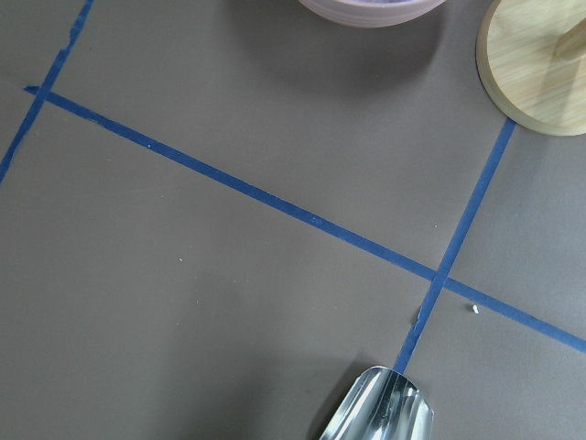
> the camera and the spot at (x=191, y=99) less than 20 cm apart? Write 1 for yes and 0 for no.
0
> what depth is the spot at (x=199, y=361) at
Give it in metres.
0.371 m
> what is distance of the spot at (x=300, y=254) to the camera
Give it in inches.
14.8 in
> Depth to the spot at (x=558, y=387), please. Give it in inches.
14.3 in
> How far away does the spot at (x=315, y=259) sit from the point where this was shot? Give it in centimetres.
37.5 cm
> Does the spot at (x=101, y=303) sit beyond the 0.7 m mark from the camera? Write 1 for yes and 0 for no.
0
